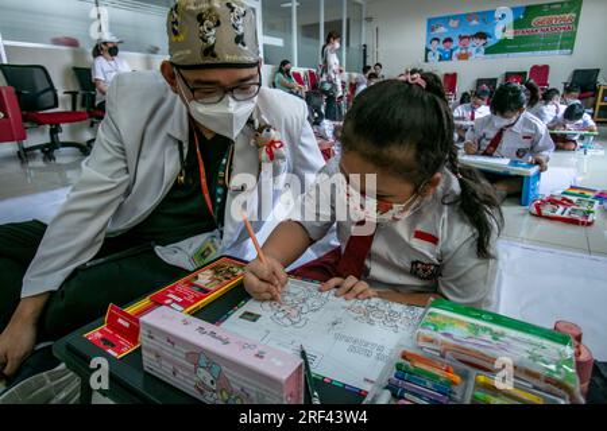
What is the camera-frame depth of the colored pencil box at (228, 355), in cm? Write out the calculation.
Opposite edges: (140, 337), (304, 399)
Real span across the line of sight ≈ 19.4 cm
Span in the image = √((304 − 140)² + (399 − 337)²) = 175 px
Focal length ≈ 390 px
Depth = focal length × real span / span in the image = 390 × 19.4 / 175 = 43.2 cm
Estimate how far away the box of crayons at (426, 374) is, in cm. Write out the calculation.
Opposite edges: (380, 374), (474, 376)
Real span across the line of sight ≈ 10.3 cm
Span in the image = √((474 − 380)² + (376 − 374)²) = 94 px
Depth = focal length × real span / span in the image = 390 × 10.3 / 94 = 42.7 cm
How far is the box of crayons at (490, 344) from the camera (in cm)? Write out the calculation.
Opposite edges: (417, 327), (578, 374)
Real span across the line of sight ≈ 19.2 cm
Span in the image = √((578 − 417)² + (374 − 327)²) = 168 px
Depth = focal length × real span / span in the image = 390 × 19.2 / 168 = 44.6 cm
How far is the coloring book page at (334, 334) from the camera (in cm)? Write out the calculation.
Opposite edges: (231, 314), (398, 352)
Real span across the line of sight ≈ 26.5 cm
Span in the image = √((398 − 231)² + (352 − 314)²) = 171 px
Depth = focal length × real span / span in the image = 390 × 26.5 / 171 = 60.4 cm
